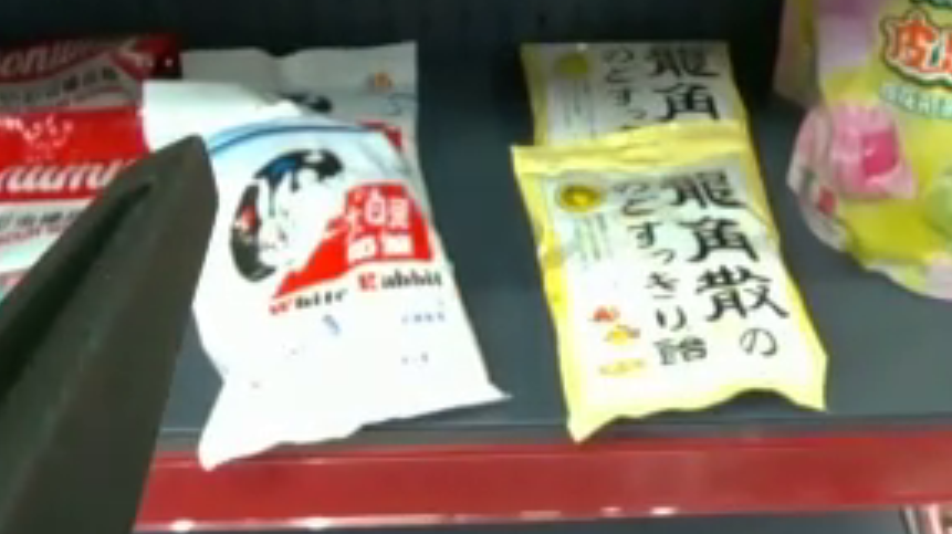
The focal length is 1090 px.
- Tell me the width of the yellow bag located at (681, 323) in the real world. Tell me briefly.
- Just about 4.7 inches.
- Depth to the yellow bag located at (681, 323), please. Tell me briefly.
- The yellow bag located at (681, 323) sits about 20.6 inches away.
